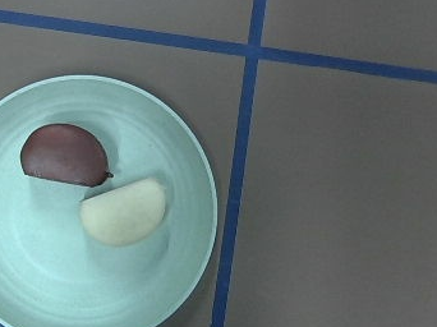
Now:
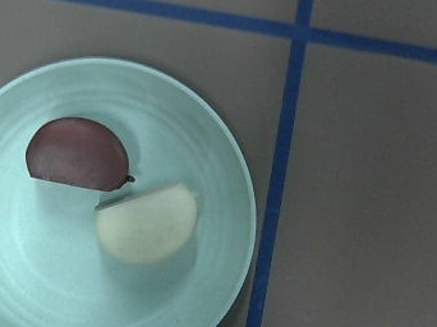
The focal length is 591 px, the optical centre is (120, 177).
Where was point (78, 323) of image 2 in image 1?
[68, 303]
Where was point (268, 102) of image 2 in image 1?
[227, 110]
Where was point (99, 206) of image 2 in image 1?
[83, 199]
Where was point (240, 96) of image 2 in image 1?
[203, 105]
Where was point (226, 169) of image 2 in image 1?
[191, 166]
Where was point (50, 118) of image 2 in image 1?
[40, 125]
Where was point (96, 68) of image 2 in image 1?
[79, 83]
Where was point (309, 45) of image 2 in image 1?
[261, 61]
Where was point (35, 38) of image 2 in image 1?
[27, 60]
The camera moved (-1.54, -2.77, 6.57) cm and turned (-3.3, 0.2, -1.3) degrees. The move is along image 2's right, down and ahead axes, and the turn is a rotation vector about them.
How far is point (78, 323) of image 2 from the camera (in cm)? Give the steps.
Match in image 1: (68, 303)
Lens distortion: small
Without the rotation = (68, 303) rotated by (3.3, -0.2, 1.3) degrees = (64, 267)
Shift in y = 267 - 323 = -56 px
Pixels from centre = 267 - 177 = 90 px
Depth = (focal length · move down - pixels from centre · move ahead) / shift = (591 · (-2.77) - 90 · 6.57) / (-56) = (-1637.07 - 591.3) / (-56) = -2228.37 / (-56) = 39.8 cm
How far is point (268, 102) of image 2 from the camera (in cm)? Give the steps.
Match in image 1: (227, 110)
Lens distortion: small
Without the rotation = (227, 110) rotated by (3.3, -0.2, 1.3) degrees = (228, 78)
Shift in x = 228 - 268 = -40 px
Pixels from centre = 228 - 120 = 108 px
Depth = (focal length · move right - pixels from centre · move ahead) / shift = (591 · (-1.54) - 108 · 6.57) / (-40) = (-910.14 - 709.56) / (-40) = -1619.7 / (-40) = 40.5 cm
